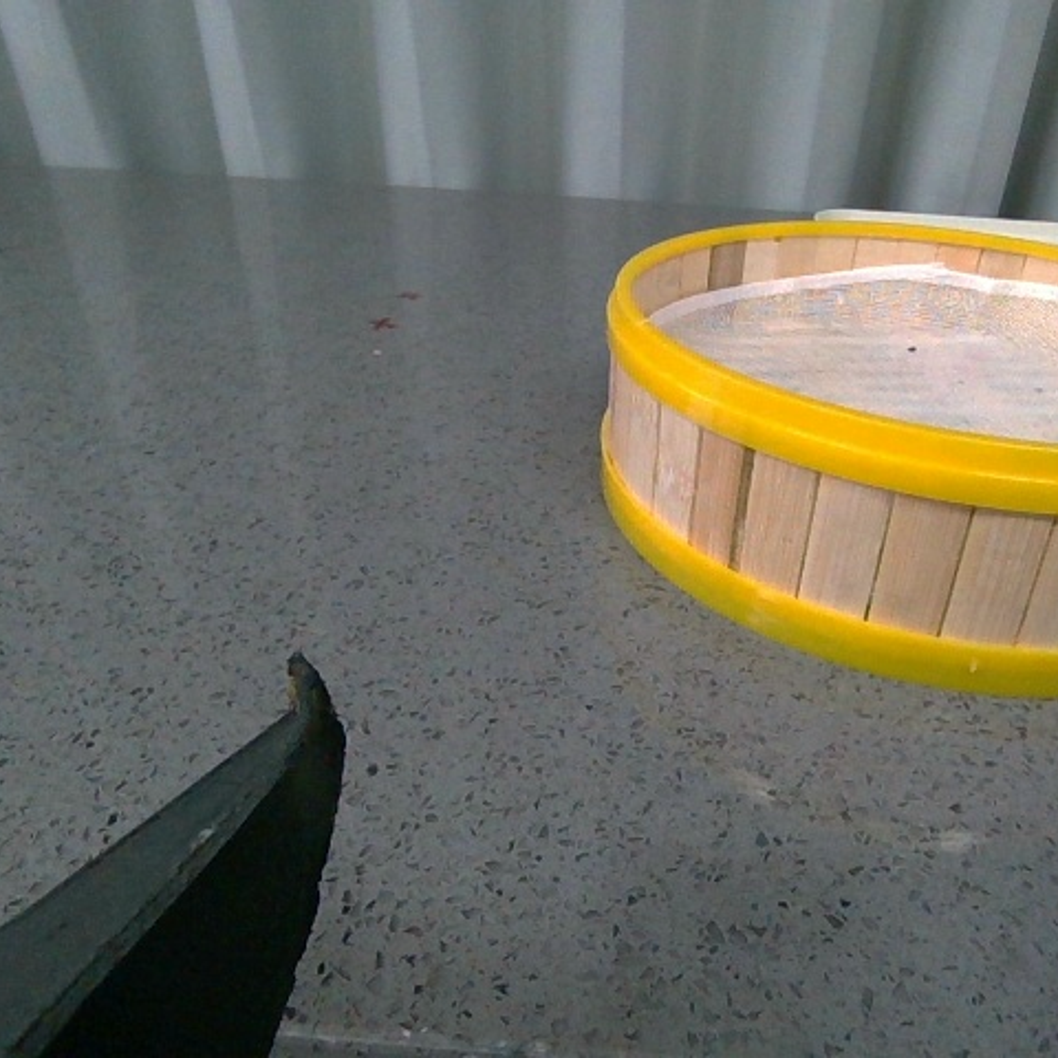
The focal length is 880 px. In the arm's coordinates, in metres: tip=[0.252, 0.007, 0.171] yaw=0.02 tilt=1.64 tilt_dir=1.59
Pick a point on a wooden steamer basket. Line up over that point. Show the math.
Wooden steamer basket: pixel (900, 549)
Where the gripper would land: below the image
Error right in the image ≈ 0.058 m
Error up in the image ≈ 0.102 m
Image right, in the arm's axes = (cos(yaw), sin(yaw)) = (cos(0.02), sin(0.02)) = (1.000, 0.020)
Image up, in the arm's axes = (-sin(yaw), cos(yaw)) = (-0.020, 1.000)
Move = error right × image right + error up × image up = 0.058 × (1.000, 0.020) + 0.102 × (-0.020, 1.000) = (0.056, 0.103) m
Goal = tip + move = (0.252, 0.007) + (0.056, 0.103) = (0.308, 0.110) m
Distance to move = √(0.056² + 0.103²) = 0.117 m
Lined up already (within 0.02 m)? 0.117 ≥ 0.02, so no
